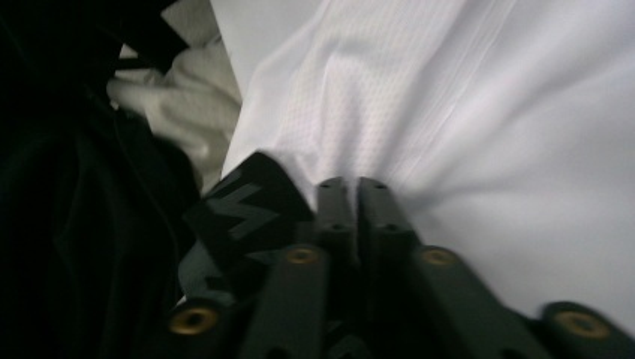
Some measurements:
Q: Is the spot at (x=104, y=87) less than 80 cm out from the lens?
Options: No | Yes
A: Yes
Q: Compare the depth of the spot at (x=152, y=286) and the spot at (x=562, y=243); which is closer to the camera?
Options: the spot at (x=562, y=243) | the spot at (x=152, y=286)
A: the spot at (x=562, y=243)
Q: Quick one: depth of the spot at (x=178, y=65)?
Options: 48.0 cm | 31.8 cm
A: 31.8 cm
Q: Roughly how far is the spot at (x=120, y=289) from the spot at (x=581, y=231) in the actual scene?
Options: 37.6 cm | 24.8 cm | 16.4 cm
A: 24.8 cm
Q: By what amount is the spot at (x=62, y=219) deeper than the spot at (x=581, y=231)?
Options: 4.1 cm | 14.9 cm | 7.8 cm
A: 14.9 cm
Q: what is distance of the spot at (x=120, y=289) to the camera
Options: 6.7 cm | 21.7 cm | 12.0 cm | 39.1 cm
A: 21.7 cm
